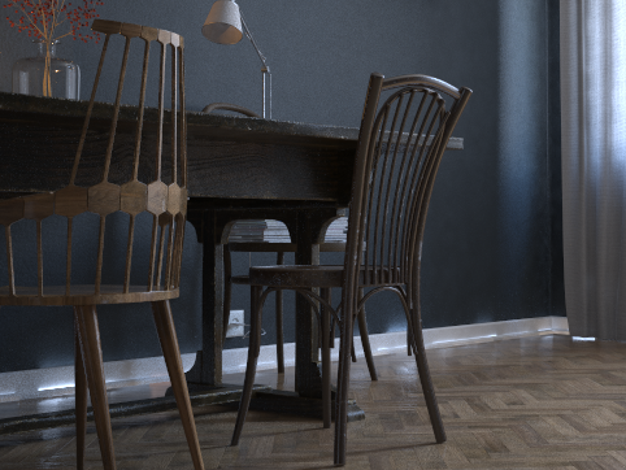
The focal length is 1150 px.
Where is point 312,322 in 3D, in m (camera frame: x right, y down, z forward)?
(0.00, 0.23, 3.06)

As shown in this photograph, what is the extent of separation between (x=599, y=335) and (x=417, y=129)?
4.11ft

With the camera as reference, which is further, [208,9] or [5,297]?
[208,9]

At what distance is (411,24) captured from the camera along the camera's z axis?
473 centimetres

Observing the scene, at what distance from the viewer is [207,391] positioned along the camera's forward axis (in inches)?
123

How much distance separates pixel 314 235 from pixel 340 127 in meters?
0.48

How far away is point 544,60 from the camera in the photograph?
17.8 ft

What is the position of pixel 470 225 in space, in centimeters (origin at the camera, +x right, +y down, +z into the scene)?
(69, -4, 502)

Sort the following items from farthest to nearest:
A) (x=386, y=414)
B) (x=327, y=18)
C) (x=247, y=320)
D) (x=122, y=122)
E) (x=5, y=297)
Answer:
(x=327, y=18), (x=247, y=320), (x=386, y=414), (x=122, y=122), (x=5, y=297)

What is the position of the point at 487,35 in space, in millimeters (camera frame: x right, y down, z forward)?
(786, -899, 5112)

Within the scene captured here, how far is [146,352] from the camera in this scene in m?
3.81

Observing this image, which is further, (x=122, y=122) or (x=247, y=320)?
(x=247, y=320)

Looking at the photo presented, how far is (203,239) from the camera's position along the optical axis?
337 cm

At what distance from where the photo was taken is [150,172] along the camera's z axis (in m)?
2.57

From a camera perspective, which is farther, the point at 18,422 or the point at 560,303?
the point at 560,303

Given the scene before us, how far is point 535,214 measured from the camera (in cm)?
538

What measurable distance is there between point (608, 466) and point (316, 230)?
1046 millimetres

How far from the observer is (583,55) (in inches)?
202

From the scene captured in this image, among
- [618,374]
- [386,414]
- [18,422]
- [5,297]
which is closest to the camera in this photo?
[5,297]

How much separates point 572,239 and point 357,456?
289 cm

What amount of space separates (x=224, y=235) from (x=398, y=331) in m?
1.53

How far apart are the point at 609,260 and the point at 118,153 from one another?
3.08 m

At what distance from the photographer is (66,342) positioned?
3.60m
